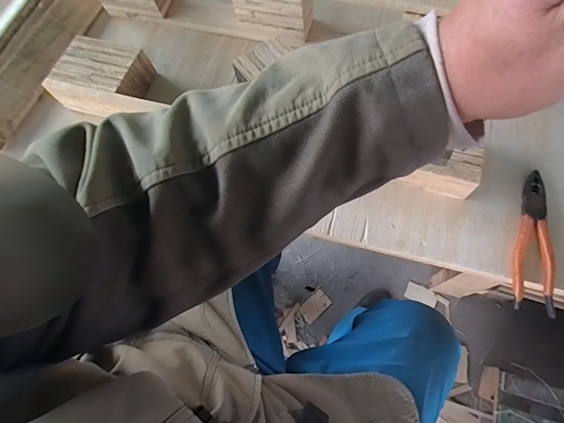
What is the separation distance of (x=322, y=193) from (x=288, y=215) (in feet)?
0.079

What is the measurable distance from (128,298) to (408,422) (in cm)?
42.7

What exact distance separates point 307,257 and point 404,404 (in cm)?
67.7

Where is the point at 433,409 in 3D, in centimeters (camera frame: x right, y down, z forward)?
(22.0, 28.3, 51.8)

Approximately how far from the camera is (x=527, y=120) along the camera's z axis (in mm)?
548

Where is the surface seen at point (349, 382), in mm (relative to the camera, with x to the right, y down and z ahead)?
(93, 229, 495)

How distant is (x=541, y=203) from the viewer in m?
0.477

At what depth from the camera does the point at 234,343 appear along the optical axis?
1.552 ft

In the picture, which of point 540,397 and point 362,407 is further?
point 540,397

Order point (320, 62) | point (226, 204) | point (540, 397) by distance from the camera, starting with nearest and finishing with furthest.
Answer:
point (320, 62), point (226, 204), point (540, 397)

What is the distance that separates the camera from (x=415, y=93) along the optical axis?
167 mm

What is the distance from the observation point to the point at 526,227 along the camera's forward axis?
0.467 m

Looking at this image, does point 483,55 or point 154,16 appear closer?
point 483,55

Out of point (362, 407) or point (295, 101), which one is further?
point (362, 407)

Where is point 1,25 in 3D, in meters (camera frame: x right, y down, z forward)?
(-0.542, -0.364, 0.726)

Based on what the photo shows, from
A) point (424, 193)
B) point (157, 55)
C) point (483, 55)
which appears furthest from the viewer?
point (157, 55)

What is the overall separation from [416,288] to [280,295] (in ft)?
1.369

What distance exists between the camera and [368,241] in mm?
502

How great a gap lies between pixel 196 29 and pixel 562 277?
72.0 cm

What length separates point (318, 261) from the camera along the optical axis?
1.147 meters

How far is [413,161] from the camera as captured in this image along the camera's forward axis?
200mm

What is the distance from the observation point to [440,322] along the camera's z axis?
58.2 cm

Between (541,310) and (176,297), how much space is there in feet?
3.876
